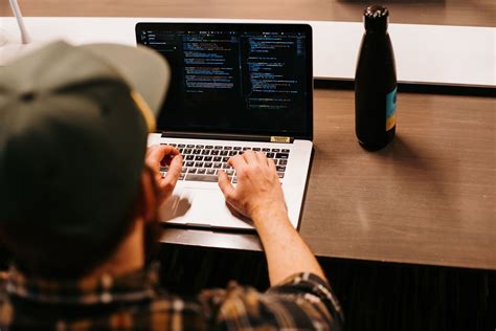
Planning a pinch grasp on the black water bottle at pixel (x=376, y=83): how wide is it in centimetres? 8
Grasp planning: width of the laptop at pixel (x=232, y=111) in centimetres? 31
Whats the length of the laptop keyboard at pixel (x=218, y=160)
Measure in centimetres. 27
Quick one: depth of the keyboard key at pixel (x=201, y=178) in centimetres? 218
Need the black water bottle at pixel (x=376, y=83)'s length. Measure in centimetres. 29
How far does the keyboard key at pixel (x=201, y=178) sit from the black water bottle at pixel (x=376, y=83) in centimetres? 41
